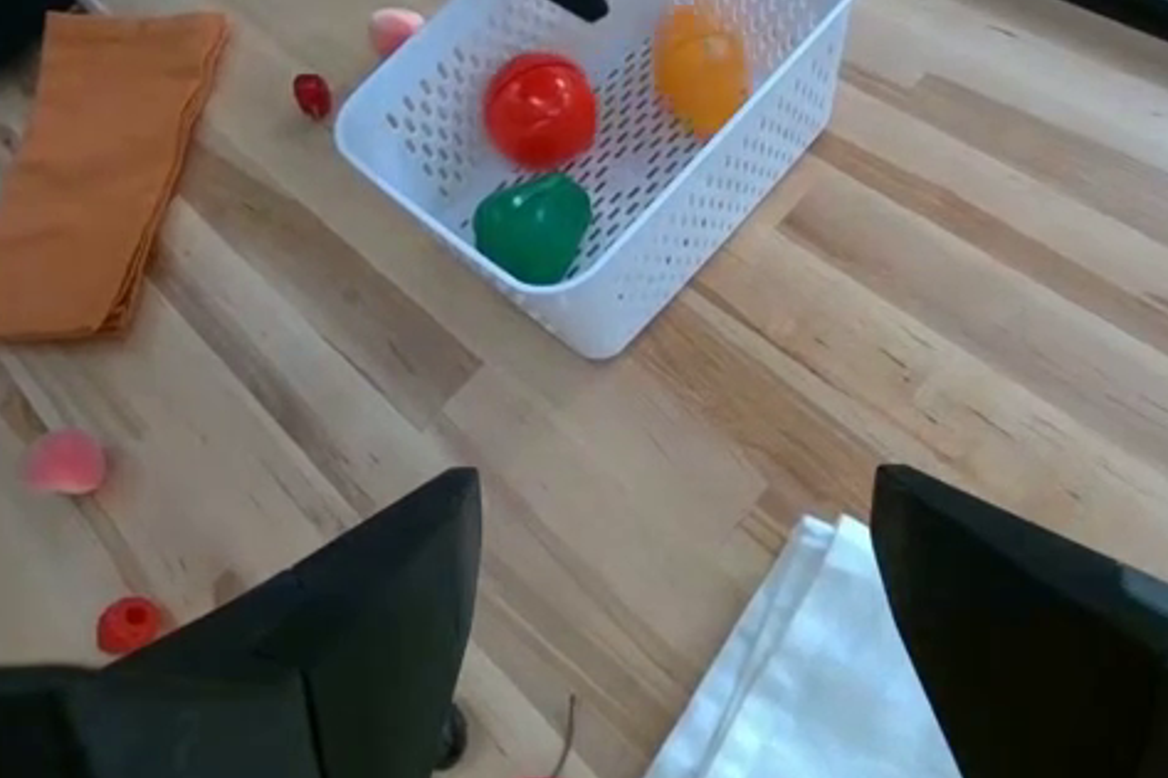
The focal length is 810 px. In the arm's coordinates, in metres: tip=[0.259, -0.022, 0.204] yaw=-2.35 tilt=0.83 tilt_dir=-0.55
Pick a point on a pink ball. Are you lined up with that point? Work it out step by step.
Pink ball: at (65, 468)
Spot straight below the gripper: (780, 648)
Error right in the image ≈ -0.325 m
Error up in the image ≈ 0.087 m
Image right, in the arm's axes = (cos(yaw), sin(yaw)) = (cos(-2.35), sin(-2.35)) = (-0.703, -0.711)
Image up, in the arm's axes = (-sin(yaw), cos(yaw)) = (0.711, -0.703)
Move = error right * image right + error up * image up = -0.325 * (-0.703, -0.711) + 0.087 * (0.711, -0.703) = (0.290, 0.170) m
New position = tip + move = (0.259, -0.022) + (0.290, 0.170) = (0.549, 0.148) m
Distance to move = sqrt(0.290^2 + 0.170^2) = 0.336 m
Lined up (within 0.02 m)? 0.336 >= 0.02, so no
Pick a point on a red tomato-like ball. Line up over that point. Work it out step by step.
Red tomato-like ball: at (542, 112)
Spot straight below the gripper: (780, 648)
Error right in the image ≈ -0.085 m
Error up in the image ≈ 0.232 m
Image right, in the arm's axes = (cos(yaw), sin(yaw)) = (cos(-2.35), sin(-2.35)) = (-0.703, -0.711)
Image up, in the arm's axes = (-sin(yaw), cos(yaw)) = (0.711, -0.703)
Move = error right * image right + error up * image up = -0.085 * (-0.703, -0.711) + 0.232 * (0.711, -0.703) = (0.225, -0.103) m
New position = tip + move = (0.259, -0.022) + (0.225, -0.103) = (0.484, -0.125) m
Distance to move = sqrt(0.225^2 + (-0.103)^2) = 0.247 m
Lined up to begin with (within 0.02 m)? 0.247 >= 0.02, so no
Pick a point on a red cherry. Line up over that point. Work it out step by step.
Red cherry: at (312, 92)
Spot straight below the gripper: (780, 648)
Error right in the image ≈ -0.233 m
Error up in the image ≈ 0.303 m
Image right, in the arm's axes = (cos(yaw), sin(yaw)) = (cos(-2.35), sin(-2.35)) = (-0.703, -0.711)
Image up, in the arm's axes = (-sin(yaw), cos(yaw)) = (0.711, -0.703)
Move = error right * image right + error up * image up = -0.233 * (-0.703, -0.711) + 0.303 * (0.711, -0.703) = (0.379, -0.047) m
New position = tip + move = (0.259, -0.022) + (0.379, -0.047) = (0.638, -0.069) m
Distance to move = sqrt(0.379^2 + (-0.047)^2) = 0.382 m
Lined up to begin with (within 0.02 m)? 0.382 >= 0.02, so no
